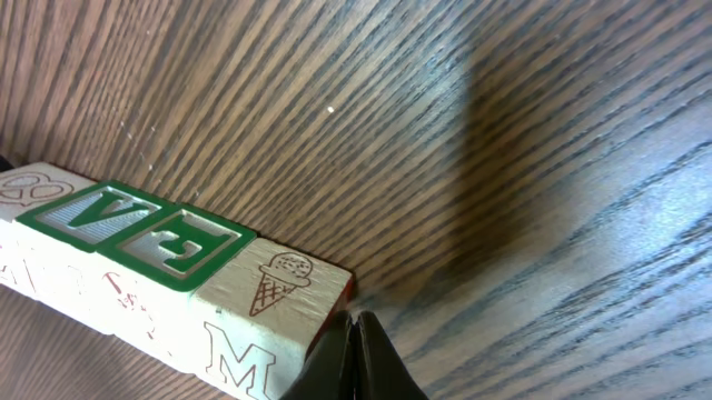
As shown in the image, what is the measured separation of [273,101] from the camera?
0.090 metres

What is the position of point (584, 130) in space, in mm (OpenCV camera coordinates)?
(45, -13, 69)

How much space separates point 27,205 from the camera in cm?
10.7

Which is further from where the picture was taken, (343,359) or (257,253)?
(257,253)

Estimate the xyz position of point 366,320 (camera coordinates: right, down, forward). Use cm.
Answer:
(0.3, 2.9, 8.5)

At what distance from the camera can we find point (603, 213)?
0.073 meters

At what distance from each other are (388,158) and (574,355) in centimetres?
6.7

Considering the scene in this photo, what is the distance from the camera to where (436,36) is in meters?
0.071

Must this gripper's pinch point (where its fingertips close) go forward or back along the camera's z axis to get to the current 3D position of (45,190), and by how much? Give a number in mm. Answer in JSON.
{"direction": "forward", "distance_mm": 20}

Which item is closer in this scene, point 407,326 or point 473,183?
point 473,183

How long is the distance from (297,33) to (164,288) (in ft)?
0.223

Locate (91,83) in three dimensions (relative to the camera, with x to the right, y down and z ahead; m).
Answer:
(-0.080, -0.035, 0.109)

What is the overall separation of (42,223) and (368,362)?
9.9cm

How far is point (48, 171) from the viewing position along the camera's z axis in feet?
0.409

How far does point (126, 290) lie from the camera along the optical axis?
9.2 centimetres

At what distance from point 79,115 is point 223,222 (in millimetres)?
60

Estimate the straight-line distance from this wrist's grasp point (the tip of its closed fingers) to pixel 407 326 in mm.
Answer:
18

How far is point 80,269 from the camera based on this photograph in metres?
0.096

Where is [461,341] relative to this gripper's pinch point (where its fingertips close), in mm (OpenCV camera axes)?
(30, 4, 4)

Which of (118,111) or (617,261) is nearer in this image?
(617,261)

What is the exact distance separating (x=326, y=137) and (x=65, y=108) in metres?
0.094

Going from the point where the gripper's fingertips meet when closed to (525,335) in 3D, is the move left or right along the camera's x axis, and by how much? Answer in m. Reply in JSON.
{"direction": "right", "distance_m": 0.044}

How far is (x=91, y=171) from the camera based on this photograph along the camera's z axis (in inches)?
4.95

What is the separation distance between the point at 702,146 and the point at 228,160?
0.105 meters

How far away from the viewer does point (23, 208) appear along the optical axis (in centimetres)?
10.5
